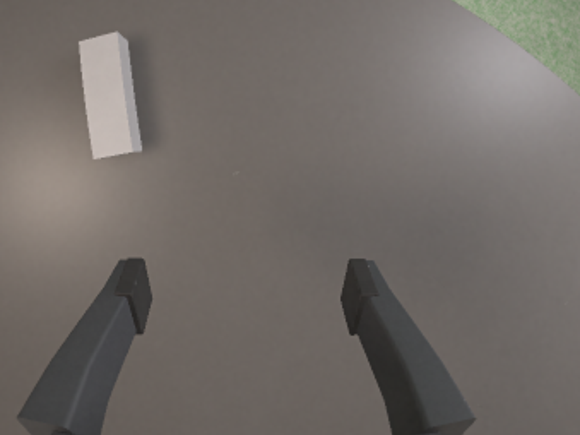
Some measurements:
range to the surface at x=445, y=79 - 28.2 centimeters
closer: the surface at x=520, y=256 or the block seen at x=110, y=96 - the block seen at x=110, y=96
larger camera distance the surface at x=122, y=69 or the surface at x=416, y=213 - the surface at x=416, y=213
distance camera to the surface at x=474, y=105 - 29.0 centimeters
